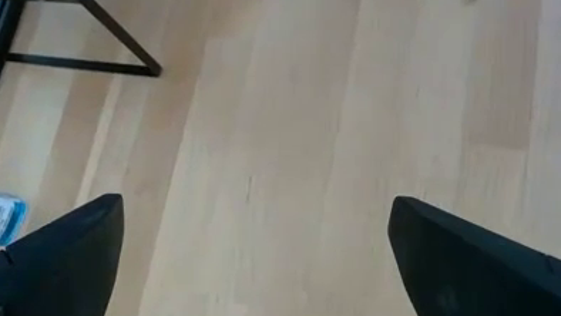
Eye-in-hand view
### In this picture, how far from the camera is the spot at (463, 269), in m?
0.08

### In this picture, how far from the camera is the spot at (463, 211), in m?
0.38

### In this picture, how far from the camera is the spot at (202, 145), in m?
0.42

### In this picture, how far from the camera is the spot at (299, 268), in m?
0.38

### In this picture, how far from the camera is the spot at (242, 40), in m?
0.44

